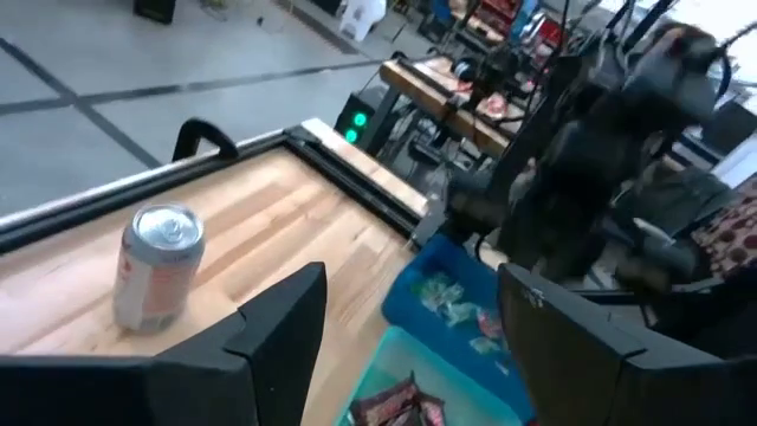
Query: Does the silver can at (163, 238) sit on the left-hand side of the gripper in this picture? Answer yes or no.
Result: Yes.
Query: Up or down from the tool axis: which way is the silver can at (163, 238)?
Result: Down.
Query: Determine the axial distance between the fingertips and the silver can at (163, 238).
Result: About 19.6 cm.
